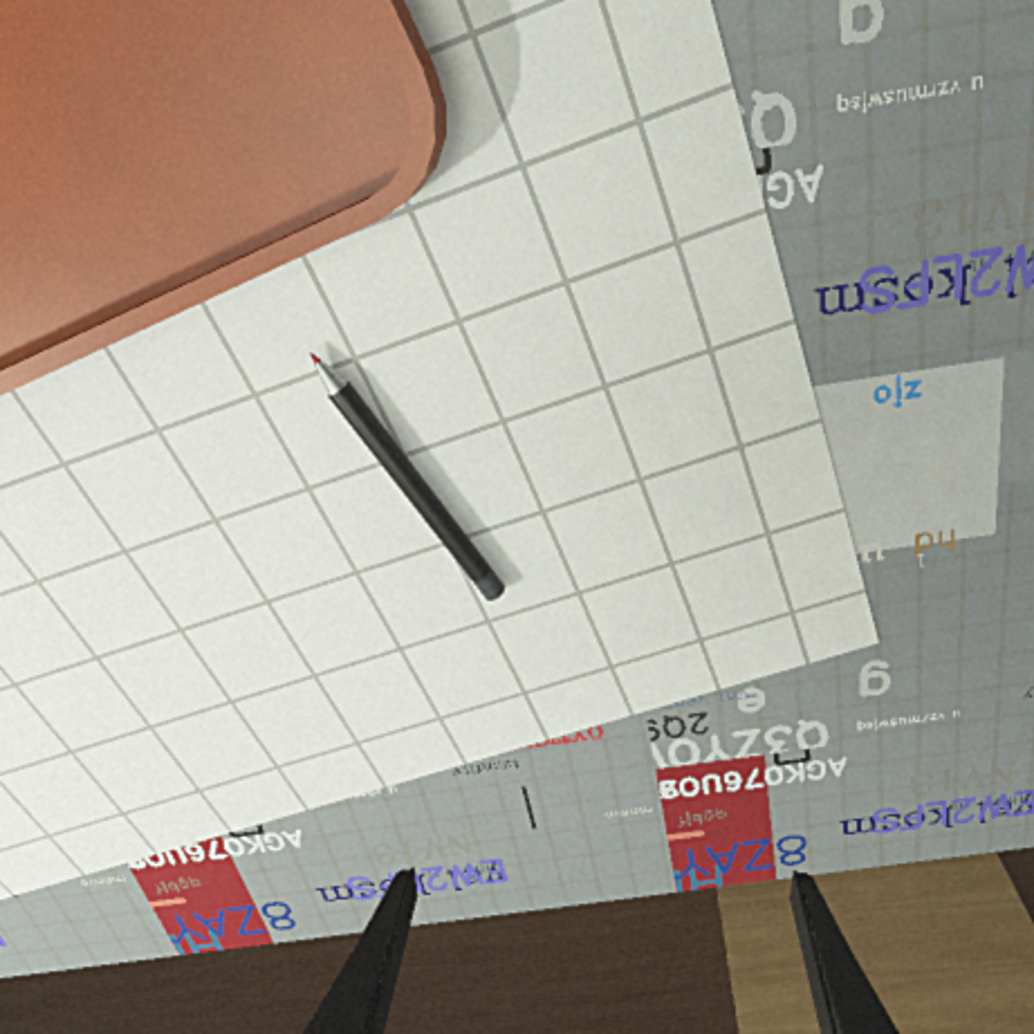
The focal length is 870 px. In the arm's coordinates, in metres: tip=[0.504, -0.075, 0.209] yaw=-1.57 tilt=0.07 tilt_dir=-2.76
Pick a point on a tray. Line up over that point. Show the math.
Tray: pixel (131, 146)
Going straight down, the gripper lands at: (596, 531)
Gap right in the image ≈ -0.110 m
Gap up in the image ≈ 0.106 m
Image right, in the arm's axes = (cos(yaw), sin(yaw)) = (cos(-1.57), sin(-1.57)) = (0.001, -1.000)
Image up, in the arm's axes = (-sin(yaw), cos(yaw)) = (1.000, 0.001)
Move = gap right × image right + gap up × image up = -0.110 × (0.001, -1.000) + 0.106 × (1.000, 0.001) = (0.106, 0.110) m
Goal = tip + move = (0.504, -0.075) + (0.106, 0.110) = (0.610, 0.035) m
Length of the move = √(0.106² + 0.110²) = 0.153 m
Lined up already (within 0.02 m)? 0.153 ≥ 0.02, so no
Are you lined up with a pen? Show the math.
Pen: pixel (409, 481)
Going straight down, the gripper lands at: (596, 531)
Gap right in the image ≈ -0.052 m
Gap up in the image ≈ 0.020 m
Image right, in the arm's axes = (cos(yaw), sin(yaw)) = (cos(-1.57), sin(-1.57)) = (0.001, -1.000)
Image up, in the arm's axes = (-sin(yaw), cos(yaw)) = (1.000, 0.001)
Move = gap right × image right + gap up × image up = -0.052 × (0.001, -1.000) + 0.020 × (1.000, 0.001) = (0.020, 0.052) m
Goal = tip + move = (0.504, -0.075) + (0.020, 0.052) = (0.524, -0.023) m
Length of the move = √(0.020² + 0.052²) = 0.056 m
Lined up (within 0.02 m)? 0.056 ≥ 0.02, so no
